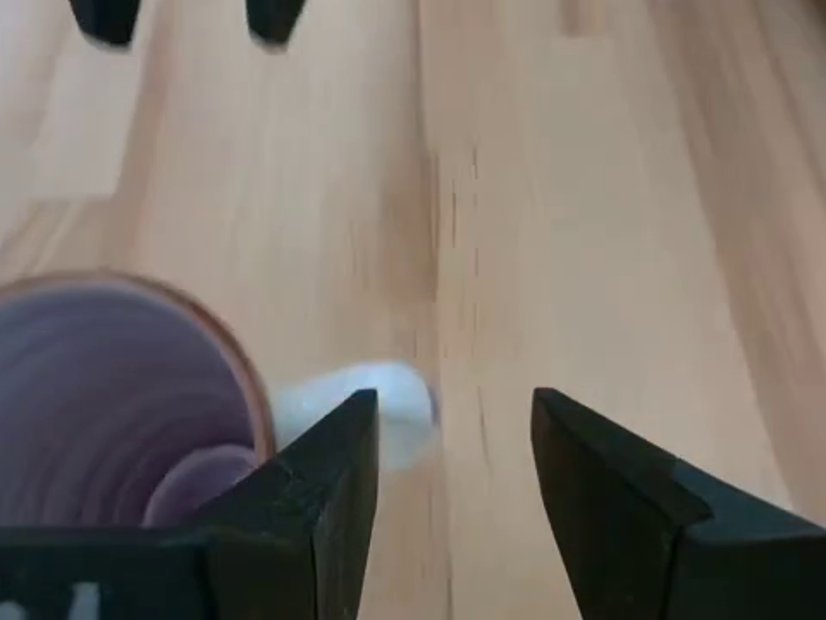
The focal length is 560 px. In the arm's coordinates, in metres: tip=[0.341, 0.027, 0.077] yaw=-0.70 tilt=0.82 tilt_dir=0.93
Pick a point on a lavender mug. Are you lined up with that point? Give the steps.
Lavender mug: pixel (71, 410)
Where the gripper would land, going straight down: (454, 483)
Error right in the image: about -0.093 m
Error up in the image: about 0.007 m
Image right, in the arm's axes = (cos(yaw), sin(yaw)) = (cos(-0.70), sin(-0.70)) = (0.765, -0.644)
Image up, in the arm's axes = (-sin(yaw), cos(yaw)) = (0.644, 0.765)
Move = error right * image right + error up * image up = -0.093 * (0.765, -0.644) + 0.007 * (0.644, 0.765) = (-0.067, 0.065) m
New position = tip + move = (0.341, 0.027) + (-0.067, 0.065) = (0.274, 0.092) m
Length of the move = sqrt((-0.067)^2 + 0.065^2) = 0.093 m
Lined up (within 0.02 m)? 0.093 >= 0.02, so no
